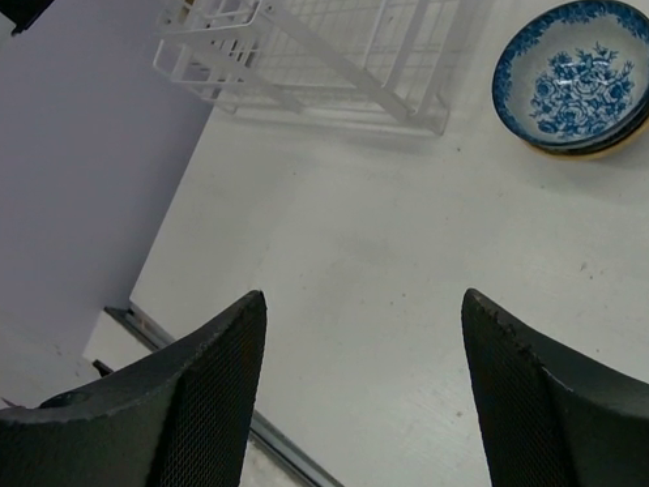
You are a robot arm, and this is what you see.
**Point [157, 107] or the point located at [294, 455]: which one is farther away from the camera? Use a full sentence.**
Seen from the camera, of point [157, 107] and the point located at [294, 455] the further one is point [157, 107].

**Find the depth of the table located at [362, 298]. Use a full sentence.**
Relative to the camera, the table located at [362, 298] sits at a depth of 0.533 m.

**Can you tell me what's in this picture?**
A gripper with two dark fingers is over a white surface that has a white wire rack and some stacked bowls near the top.

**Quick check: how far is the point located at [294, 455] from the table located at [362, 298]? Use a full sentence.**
The table located at [362, 298] lies at a distance from the point located at [294, 455] of about 0.174 m.

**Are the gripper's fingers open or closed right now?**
They're open.

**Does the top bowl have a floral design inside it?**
Yes, there is a floral pattern on the inside of the bowl.

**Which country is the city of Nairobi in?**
Kenya

